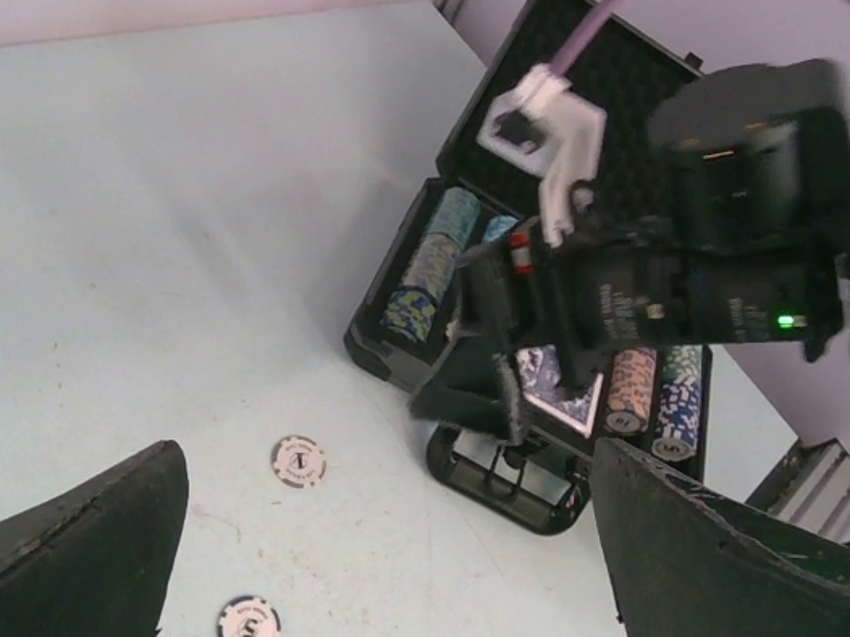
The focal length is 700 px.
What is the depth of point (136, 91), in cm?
62.3
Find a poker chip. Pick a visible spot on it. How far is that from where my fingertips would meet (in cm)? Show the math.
Where the fingertips would meet: pixel (387, 454), depth ≈ 14.9 cm
Poker chip: pixel (251, 623), depth ≈ 44.5 cm
Forward = object depth - fingertip depth = 44.5 - 14.9 = 29.6 cm
Right of the fingertips ≈ -9.1 cm
Down from the fingertips ≈ 14.4 cm
Distance = sqrt(forward^2 + right^2 + down^2) = sqrt(29.6^2 + (-9.1)^2 + 14.4^2) = 34.2 cm
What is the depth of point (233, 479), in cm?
48.9
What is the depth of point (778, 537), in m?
0.089
